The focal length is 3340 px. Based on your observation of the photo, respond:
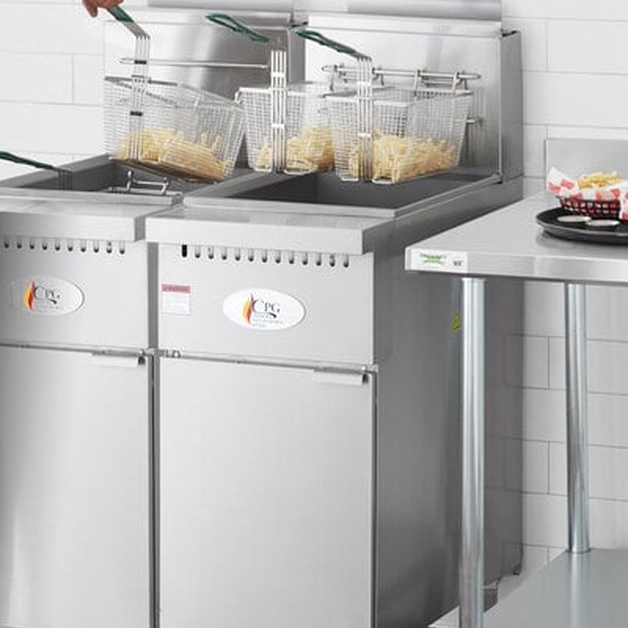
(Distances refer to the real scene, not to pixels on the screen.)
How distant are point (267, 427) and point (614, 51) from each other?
119 centimetres

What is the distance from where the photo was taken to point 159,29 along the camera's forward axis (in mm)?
7272

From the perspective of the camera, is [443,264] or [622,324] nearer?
[443,264]

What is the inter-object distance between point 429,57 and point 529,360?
68 centimetres

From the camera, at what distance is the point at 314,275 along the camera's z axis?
6042mm

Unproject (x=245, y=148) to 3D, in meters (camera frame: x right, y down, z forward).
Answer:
(-0.15, -0.36, 7.25)

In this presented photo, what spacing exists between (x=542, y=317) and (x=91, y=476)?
1181 millimetres

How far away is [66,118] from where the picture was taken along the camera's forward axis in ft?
24.7

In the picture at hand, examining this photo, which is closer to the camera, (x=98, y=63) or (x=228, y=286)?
(x=228, y=286)

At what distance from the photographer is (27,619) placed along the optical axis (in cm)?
652

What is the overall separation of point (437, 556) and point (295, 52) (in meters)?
1.19

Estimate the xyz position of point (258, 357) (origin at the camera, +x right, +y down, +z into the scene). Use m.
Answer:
(-0.10, 0.08, 6.15)

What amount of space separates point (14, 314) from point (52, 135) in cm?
125

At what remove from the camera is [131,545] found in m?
6.36

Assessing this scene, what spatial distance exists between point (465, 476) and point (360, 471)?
0.66ft

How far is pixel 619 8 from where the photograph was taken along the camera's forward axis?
6754 millimetres

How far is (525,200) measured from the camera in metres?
6.67

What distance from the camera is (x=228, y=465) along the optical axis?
6.23 metres

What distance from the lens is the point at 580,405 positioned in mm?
6845

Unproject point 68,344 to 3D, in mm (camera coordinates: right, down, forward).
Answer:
(-466, 58, 6332)
